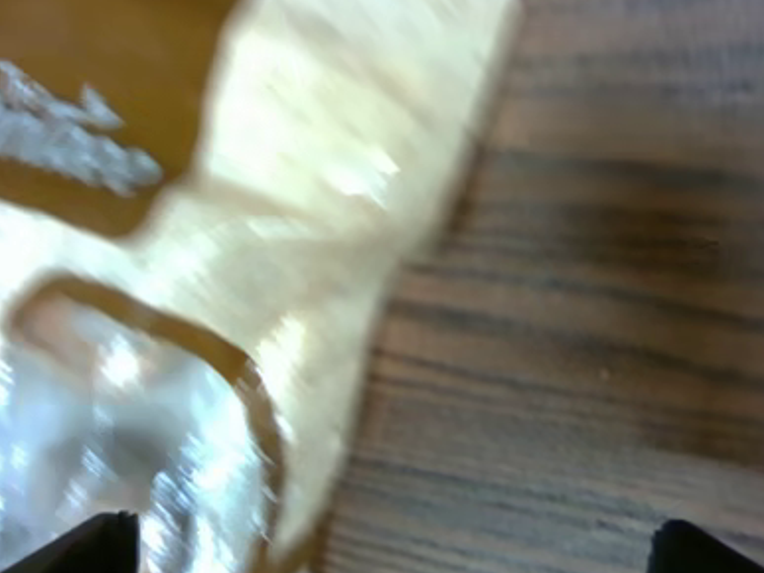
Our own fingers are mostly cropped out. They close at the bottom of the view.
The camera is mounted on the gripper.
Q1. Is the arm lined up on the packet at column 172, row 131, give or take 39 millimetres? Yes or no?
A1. no

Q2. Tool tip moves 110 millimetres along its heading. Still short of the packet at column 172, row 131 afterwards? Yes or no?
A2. no

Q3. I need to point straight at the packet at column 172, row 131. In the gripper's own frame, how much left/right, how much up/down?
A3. 44 millimetres to the left, then 52 millimetres up

